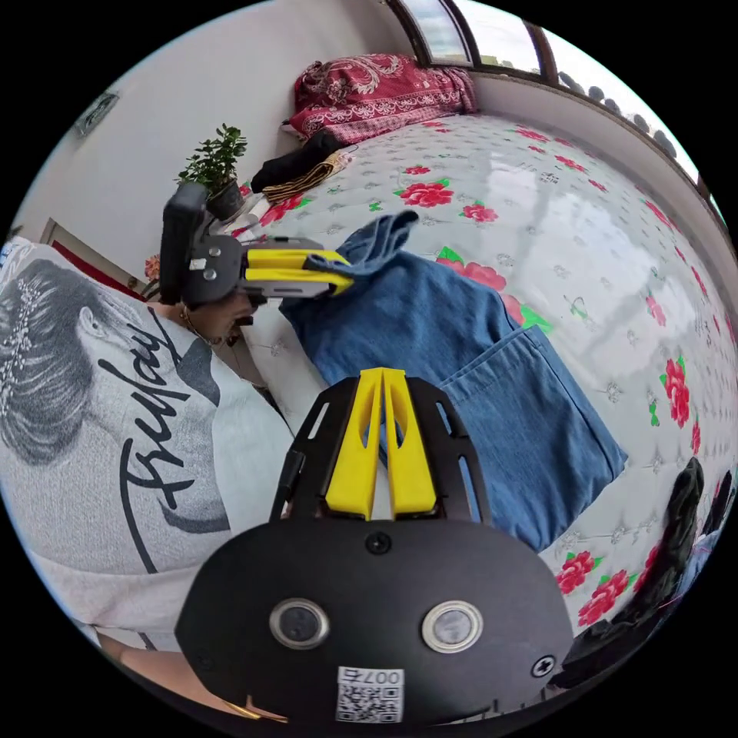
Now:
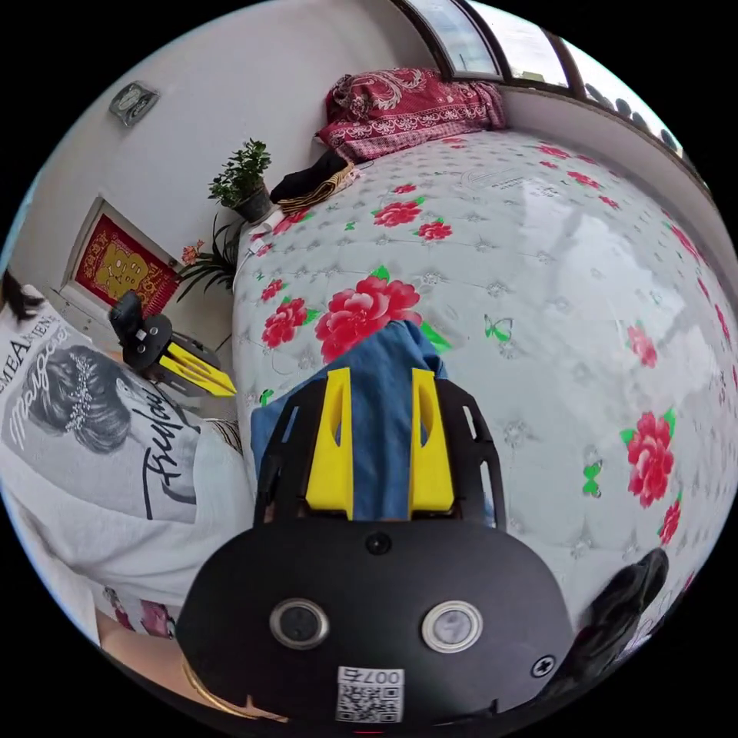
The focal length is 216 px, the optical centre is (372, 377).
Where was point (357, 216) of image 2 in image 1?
[377, 196]
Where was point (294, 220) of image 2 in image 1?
[286, 207]
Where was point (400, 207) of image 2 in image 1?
[426, 188]
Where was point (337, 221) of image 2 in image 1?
[352, 203]
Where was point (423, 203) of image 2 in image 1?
[450, 185]
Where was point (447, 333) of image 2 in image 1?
[544, 314]
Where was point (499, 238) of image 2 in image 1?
[540, 223]
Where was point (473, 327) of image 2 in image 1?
[561, 307]
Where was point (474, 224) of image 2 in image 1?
[513, 209]
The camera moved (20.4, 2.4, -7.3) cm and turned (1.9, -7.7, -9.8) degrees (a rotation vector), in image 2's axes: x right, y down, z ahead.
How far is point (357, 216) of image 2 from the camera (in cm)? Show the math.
Match in image 1: (377, 196)
Lens distortion: too large to triangulate
Depth ≈ 54.4 cm
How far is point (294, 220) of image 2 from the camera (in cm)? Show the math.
Match in image 1: (286, 207)
Lens distortion: too large to triangulate
Depth ≈ 71.5 cm
